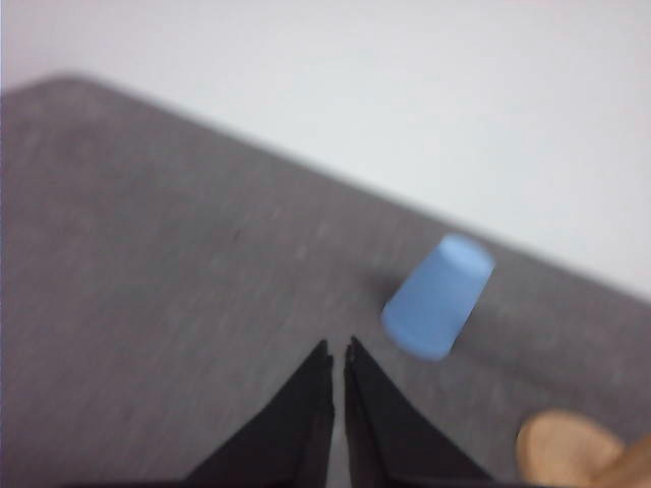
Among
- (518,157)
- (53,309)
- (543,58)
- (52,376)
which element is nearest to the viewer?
(52,376)

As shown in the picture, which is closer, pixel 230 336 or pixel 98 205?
pixel 230 336

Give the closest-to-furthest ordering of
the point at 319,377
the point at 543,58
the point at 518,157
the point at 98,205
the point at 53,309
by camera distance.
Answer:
1. the point at 319,377
2. the point at 53,309
3. the point at 98,205
4. the point at 543,58
5. the point at 518,157

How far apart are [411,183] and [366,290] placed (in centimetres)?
29.7

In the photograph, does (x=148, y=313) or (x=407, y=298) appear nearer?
(x=148, y=313)

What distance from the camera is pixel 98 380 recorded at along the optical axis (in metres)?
0.329

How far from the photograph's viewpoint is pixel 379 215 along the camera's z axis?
28.36 inches

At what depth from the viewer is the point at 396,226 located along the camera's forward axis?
27.95 inches

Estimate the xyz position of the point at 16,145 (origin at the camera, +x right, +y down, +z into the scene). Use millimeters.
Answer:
(-352, -107, 507)

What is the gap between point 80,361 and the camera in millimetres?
336

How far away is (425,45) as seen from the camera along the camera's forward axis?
0.661m

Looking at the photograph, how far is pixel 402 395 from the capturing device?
0.311ft

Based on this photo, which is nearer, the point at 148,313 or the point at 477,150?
the point at 148,313

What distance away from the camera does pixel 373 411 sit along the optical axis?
88mm

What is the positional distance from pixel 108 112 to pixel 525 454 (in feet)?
2.168

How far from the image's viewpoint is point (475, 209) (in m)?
0.794

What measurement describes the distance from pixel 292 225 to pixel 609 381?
0.446m

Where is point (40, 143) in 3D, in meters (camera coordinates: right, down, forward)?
(-0.339, -0.113, 0.527)

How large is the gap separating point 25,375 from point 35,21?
0.622 meters

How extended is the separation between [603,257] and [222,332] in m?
0.705

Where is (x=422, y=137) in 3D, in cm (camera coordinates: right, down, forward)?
(13.3, -16.8, 73.4)

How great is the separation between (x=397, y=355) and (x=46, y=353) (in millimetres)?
304

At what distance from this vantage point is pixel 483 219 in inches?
31.54
